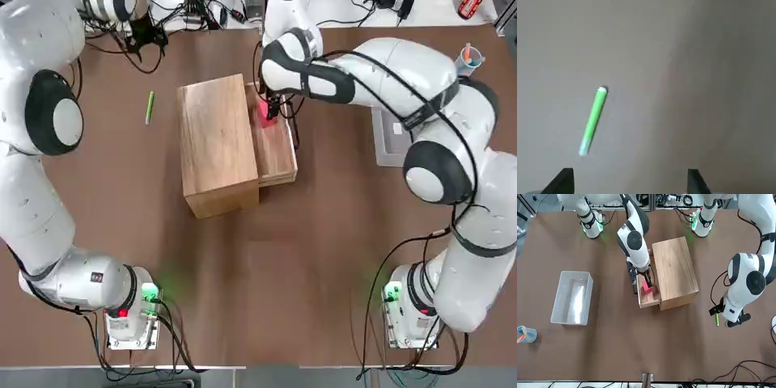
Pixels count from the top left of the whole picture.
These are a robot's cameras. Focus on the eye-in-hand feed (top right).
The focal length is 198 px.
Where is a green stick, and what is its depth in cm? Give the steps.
Position in the image: (593, 120)
Endpoints: (582, 156), (603, 87)
Span in the image = √((603 - 582)² + (156 - 87)²) = 72 px
Actual span ≈ 13.0 cm
Distance from the camera = focal length × actual span / span in the image = 198 × 13.0 / 72 = 35.8 cm
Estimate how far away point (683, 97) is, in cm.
32.6
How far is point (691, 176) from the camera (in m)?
0.127
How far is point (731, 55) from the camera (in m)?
0.311
